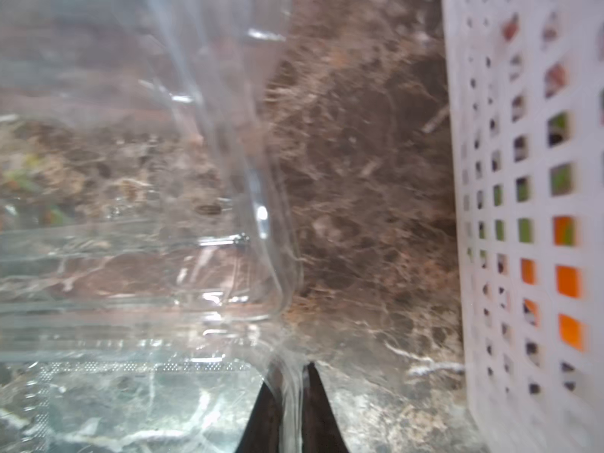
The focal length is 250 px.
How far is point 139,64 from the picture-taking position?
0.448ft

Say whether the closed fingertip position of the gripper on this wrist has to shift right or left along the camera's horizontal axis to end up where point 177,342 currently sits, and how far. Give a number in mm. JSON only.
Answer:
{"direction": "left", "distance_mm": 64}

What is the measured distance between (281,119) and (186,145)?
0.054 m

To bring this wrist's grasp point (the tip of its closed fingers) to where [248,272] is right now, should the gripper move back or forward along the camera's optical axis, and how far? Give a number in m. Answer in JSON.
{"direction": "forward", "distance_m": 0.043}

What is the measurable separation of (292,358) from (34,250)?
0.505 ft

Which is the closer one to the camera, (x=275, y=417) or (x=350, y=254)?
(x=275, y=417)

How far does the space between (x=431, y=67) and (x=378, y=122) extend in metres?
0.040

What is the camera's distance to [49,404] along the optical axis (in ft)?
0.431

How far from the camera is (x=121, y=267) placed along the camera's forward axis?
13.4 cm

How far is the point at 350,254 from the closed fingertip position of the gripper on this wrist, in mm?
66

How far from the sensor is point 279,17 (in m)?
0.140

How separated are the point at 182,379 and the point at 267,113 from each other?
5.66 inches

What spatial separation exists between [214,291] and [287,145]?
0.084 metres

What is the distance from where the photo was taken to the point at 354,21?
5.56 inches

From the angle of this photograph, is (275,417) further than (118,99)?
No

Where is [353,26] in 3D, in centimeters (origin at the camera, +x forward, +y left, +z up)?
(14.1, -2.7, 10.0)

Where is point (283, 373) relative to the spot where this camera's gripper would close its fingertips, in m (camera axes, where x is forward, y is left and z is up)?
(0.042, 0.006, -0.022)

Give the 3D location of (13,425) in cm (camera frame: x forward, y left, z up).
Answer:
(13.0, 16.2, -10.4)

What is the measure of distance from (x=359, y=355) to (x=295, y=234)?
0.070 meters

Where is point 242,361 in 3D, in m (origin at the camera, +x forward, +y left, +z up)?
(0.135, 0.033, -0.069)

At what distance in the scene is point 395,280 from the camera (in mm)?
139

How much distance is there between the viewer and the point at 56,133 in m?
0.134

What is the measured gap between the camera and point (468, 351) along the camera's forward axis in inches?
5.33

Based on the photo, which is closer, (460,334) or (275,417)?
(275,417)

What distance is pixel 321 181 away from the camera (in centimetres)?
13.9
